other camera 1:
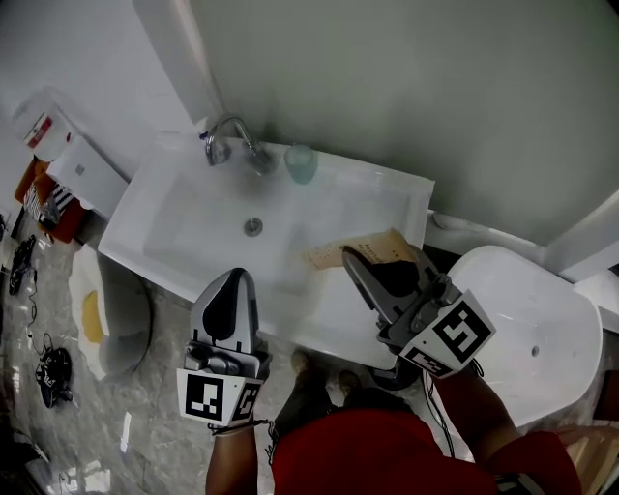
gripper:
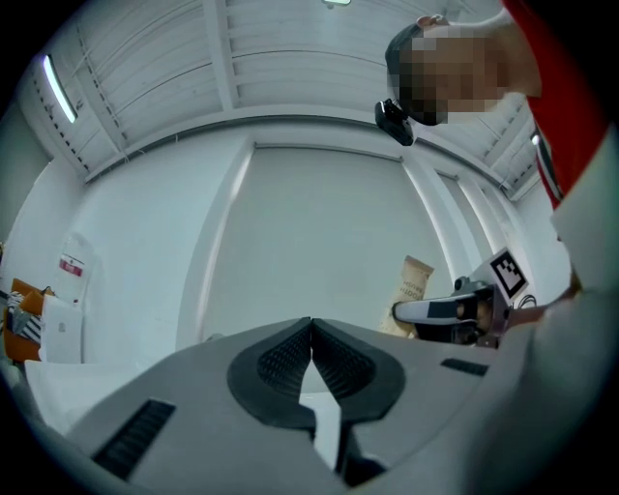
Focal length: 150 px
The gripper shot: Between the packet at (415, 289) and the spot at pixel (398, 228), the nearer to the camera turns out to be the packet at (415, 289).
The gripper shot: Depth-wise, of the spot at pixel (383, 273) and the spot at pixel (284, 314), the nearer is the spot at pixel (284, 314).
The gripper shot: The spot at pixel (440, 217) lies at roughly 917 millimeters from the camera.
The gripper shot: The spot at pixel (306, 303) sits 675 millimeters from the camera.
